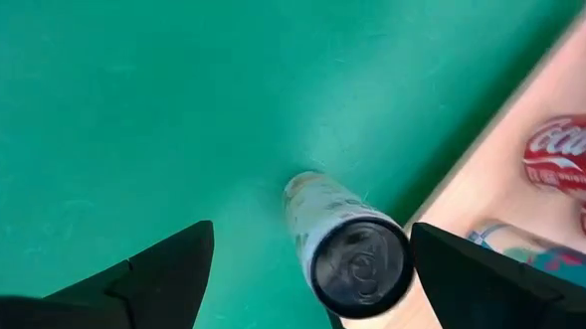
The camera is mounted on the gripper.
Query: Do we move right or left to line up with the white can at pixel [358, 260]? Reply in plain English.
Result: Relative to the end effector, the white can at pixel [358, 260] falls on the right.
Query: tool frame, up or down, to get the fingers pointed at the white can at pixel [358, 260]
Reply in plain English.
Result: In the gripper frame, the vertical direction toward the white can at pixel [358, 260] is down.
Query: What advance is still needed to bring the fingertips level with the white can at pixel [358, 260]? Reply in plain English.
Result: Measured along the approach axis, the fingertips are short of the white can at pixel [358, 260] by 1.8in.
